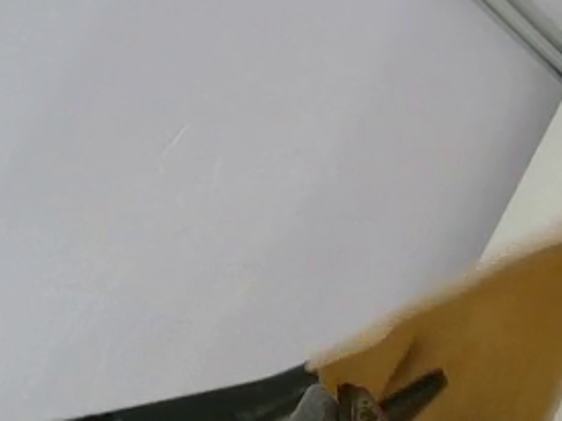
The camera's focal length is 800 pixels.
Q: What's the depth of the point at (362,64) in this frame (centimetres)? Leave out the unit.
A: 84.8
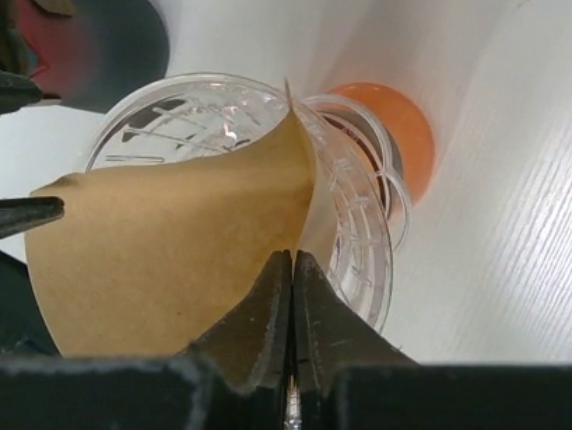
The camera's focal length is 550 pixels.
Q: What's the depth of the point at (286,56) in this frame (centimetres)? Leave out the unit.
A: 34.9
